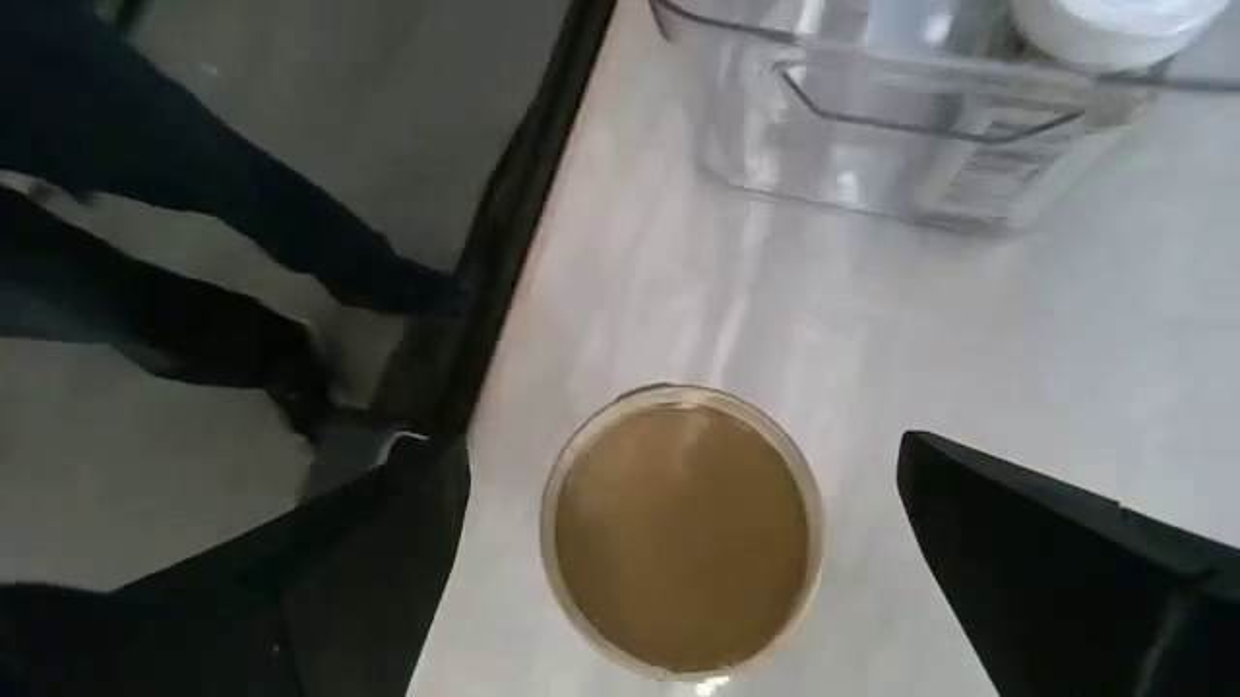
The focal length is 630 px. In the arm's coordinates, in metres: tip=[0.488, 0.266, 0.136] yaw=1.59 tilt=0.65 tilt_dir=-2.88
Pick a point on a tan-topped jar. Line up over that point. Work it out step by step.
Tan-topped jar: pixel (677, 527)
Going straight down, the gripper lands at: (695, 467)
Error right in the picture ≈ -0.003 m
Error up in the picture ≈ -0.012 m
Picture right, in the arm's axes = (cos(yaw), sin(yaw)) = (cos(1.59), sin(1.59)) = (-0.019, 1.000)
Picture up, in the arm's axes = (-sin(yaw), cos(yaw)) = (-1.000, -0.019)
Move = error right * picture right + error up * picture up = -0.003 * (-0.019, 1.000) + (-0.012) * (-1.000, -0.019) = (0.012, -0.003) m
Goal = tip + move = (0.488, 0.266) + (0.012, -0.003) = (0.500, 0.263) m
Distance to move = sqrt(0.012^2 + (-0.003)^2) = 0.012 m
Lined up to begin with (within 0.02 m)? 0.012 < 0.02, so yes
